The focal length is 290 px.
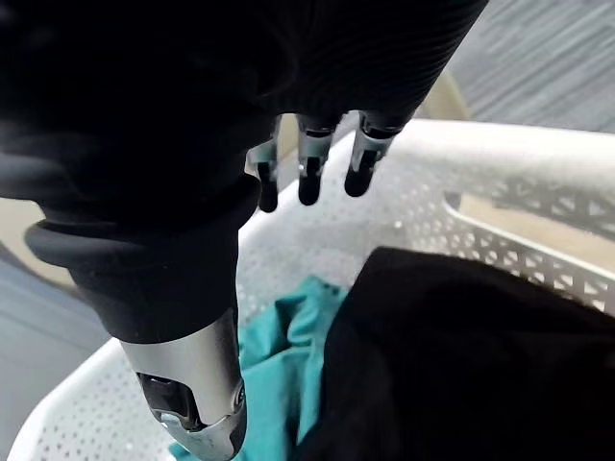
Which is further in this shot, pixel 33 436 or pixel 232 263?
pixel 33 436

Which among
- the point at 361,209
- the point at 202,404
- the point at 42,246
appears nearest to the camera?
the point at 42,246

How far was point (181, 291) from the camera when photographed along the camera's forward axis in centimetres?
6.1

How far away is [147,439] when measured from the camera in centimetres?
25.1

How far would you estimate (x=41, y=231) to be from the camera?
0.170ft

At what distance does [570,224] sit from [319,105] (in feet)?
0.473

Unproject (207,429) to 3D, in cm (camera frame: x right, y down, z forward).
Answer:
(-2.6, 5.2, 8.2)

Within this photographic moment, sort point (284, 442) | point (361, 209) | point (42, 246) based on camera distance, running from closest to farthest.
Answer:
point (42, 246) → point (284, 442) → point (361, 209)

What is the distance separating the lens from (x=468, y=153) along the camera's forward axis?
0.164 m

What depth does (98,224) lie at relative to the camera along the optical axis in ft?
0.164

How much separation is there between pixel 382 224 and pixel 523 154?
0.392 feet

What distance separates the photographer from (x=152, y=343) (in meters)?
0.066

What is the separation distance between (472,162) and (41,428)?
1.159 feet

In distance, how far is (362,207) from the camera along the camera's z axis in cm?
24.0

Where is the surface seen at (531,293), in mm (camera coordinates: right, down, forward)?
(147, 32, 184)

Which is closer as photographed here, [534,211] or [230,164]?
[230,164]

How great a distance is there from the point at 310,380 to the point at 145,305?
16.4cm

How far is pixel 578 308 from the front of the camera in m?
0.172

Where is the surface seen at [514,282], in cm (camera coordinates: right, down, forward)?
(14.2, 2.6, 19.2)

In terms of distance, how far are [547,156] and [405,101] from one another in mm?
97

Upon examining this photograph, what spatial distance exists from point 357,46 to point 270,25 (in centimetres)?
2.5

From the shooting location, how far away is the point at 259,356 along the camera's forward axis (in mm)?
219

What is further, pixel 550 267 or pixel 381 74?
pixel 550 267
